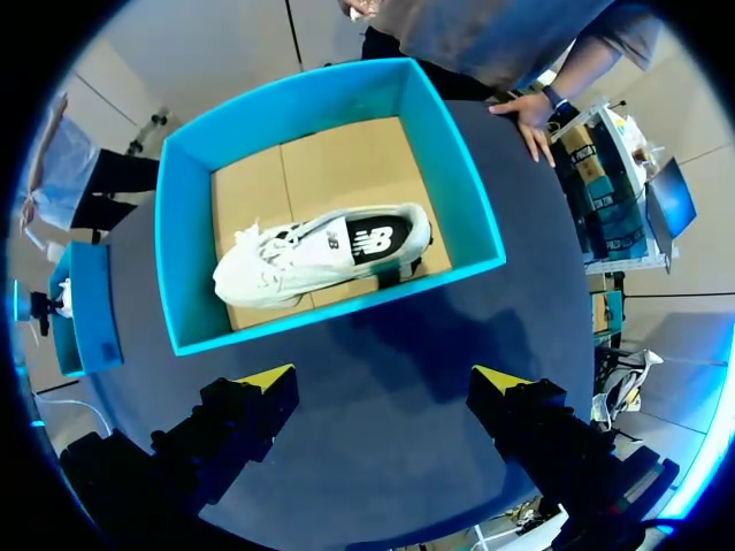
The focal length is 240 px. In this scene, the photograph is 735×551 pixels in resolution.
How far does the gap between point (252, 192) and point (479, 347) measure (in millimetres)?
444

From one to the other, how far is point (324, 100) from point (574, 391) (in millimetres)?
731

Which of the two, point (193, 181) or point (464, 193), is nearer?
point (464, 193)

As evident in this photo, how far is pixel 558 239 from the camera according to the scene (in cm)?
35.9

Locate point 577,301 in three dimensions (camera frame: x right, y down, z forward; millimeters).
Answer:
(426, 51, 352)

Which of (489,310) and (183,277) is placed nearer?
(183,277)

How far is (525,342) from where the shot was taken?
345 mm

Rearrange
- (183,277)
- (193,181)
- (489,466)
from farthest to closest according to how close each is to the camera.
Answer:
1. (489,466)
2. (193,181)
3. (183,277)

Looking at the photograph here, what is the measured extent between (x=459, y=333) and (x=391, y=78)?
0.397 meters

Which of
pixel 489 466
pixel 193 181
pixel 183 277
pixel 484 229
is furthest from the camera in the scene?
pixel 489 466

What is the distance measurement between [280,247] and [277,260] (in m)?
0.014

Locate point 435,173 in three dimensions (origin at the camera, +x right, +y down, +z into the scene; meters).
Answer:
(0.091, -0.141, 0.302)

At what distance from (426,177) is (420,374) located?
0.300 metres

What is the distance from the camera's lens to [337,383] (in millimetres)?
337

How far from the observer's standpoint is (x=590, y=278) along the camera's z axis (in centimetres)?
105.5

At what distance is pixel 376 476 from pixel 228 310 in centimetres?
38.7

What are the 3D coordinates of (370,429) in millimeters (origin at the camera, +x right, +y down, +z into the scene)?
(2, 247, 333)

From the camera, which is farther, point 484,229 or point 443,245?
point 443,245

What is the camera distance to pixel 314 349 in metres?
0.340

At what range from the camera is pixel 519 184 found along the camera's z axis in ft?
1.197

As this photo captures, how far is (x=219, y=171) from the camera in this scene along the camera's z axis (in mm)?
349

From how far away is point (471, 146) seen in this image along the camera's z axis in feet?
1.208

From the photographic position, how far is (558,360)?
344 mm
